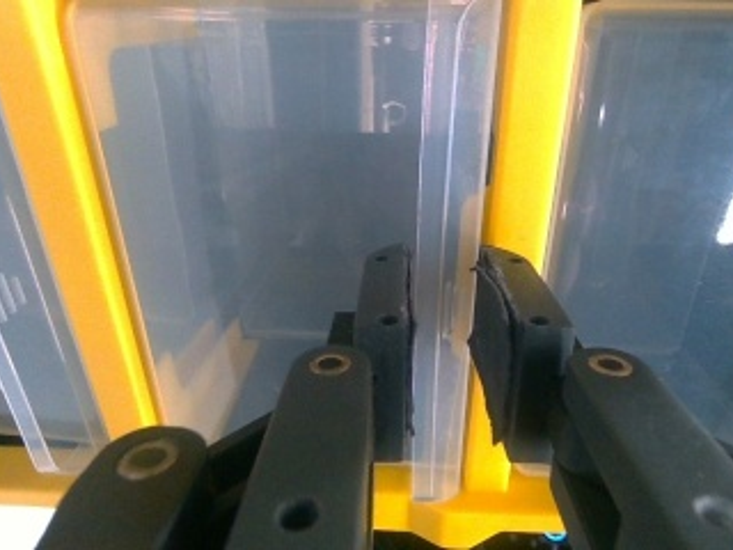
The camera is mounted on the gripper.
Camera-to-surface at (473, 177) range?
A: 8.4 centimeters
B: 36.9 centimeters
C: 17.6 centimeters
A: 8.4 centimeters
In terms of depth, which comes first from the camera: the surface at (14, 230) or the surface at (305, 397)?
A: the surface at (14, 230)
B: the surface at (305, 397)
B: the surface at (305, 397)
What is the distance between the surface at (473, 177) and the surface at (463, 30), measured point to point?
A: 2.3 centimeters
B: 4.7 centimeters
A: 2.3 centimeters
